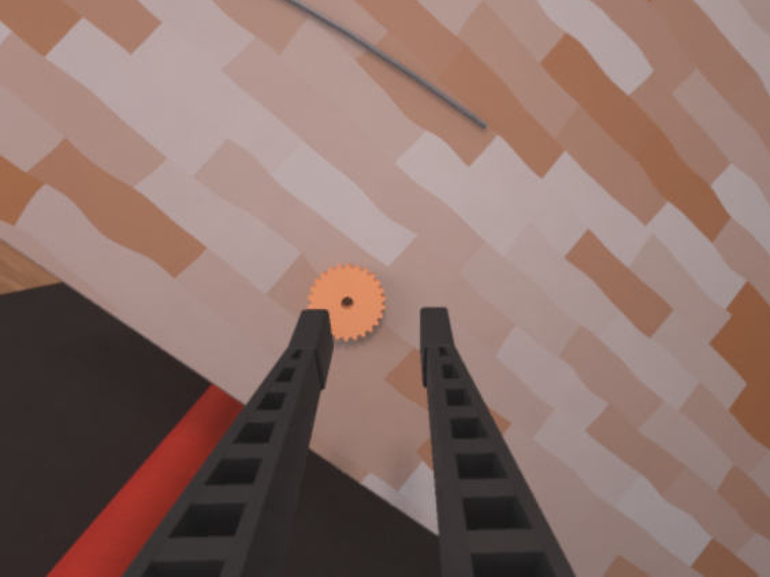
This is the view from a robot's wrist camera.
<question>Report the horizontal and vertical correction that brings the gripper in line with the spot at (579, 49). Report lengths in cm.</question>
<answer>Right: 14.6 centimeters / up: 9.5 centimeters</answer>
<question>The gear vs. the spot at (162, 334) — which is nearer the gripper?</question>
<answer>The gear</answer>
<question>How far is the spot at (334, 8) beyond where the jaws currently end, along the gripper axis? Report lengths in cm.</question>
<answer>Approx. 18.3 centimeters</answer>
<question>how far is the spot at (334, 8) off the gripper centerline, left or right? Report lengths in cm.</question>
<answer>Left: 3.3 centimeters</answer>
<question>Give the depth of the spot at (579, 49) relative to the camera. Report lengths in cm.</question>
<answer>Approx. 26.1 centimeters</answer>
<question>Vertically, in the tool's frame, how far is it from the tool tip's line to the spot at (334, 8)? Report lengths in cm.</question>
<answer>Up: 11.9 centimeters</answer>
